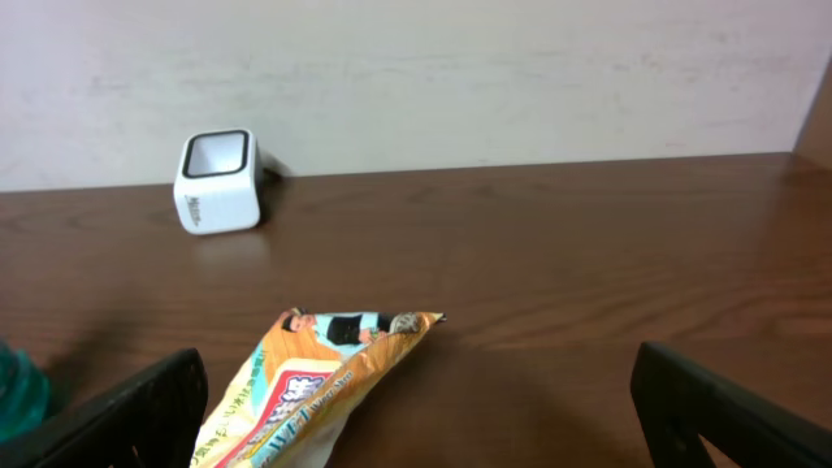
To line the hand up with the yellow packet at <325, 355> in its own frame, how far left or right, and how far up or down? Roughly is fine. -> Move the gripper 0.05 m left and 0.10 m down.
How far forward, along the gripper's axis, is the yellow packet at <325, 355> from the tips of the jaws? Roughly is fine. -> Still 0.13 m.
